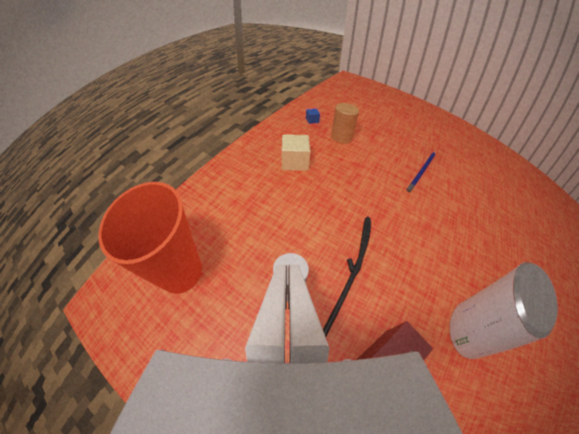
Input: More than 20 cm between the camera and the cube at pixel column 295, row 152?
Output: Yes.
Input: Distance of the cylinder at pixel column 344, row 123 from the lens (cm)? Number only.
Output: 36.0
Input: What is the distance between the camera and pixel column 437, row 95 (cm)? Number only.
Output: 51.1
Input: Compare the depth of the cup at pixel column 146, row 231 and the can at pixel column 506, row 314. Which is farther?
Output: cup
Input: Determine whether pixel column 155, row 340 is positioned farther from the camera than pixel column 301, row 169.
Output: No.
Input: Give me the depth of the pencil at pixel column 421, row 173. Use cm. Number only.
Output: 35.0
Input: Estimate the real-world distance between the pencil at pixel column 421, row 173 and pixel column 160, row 201. Use cm. Number only.
Output: 36.7
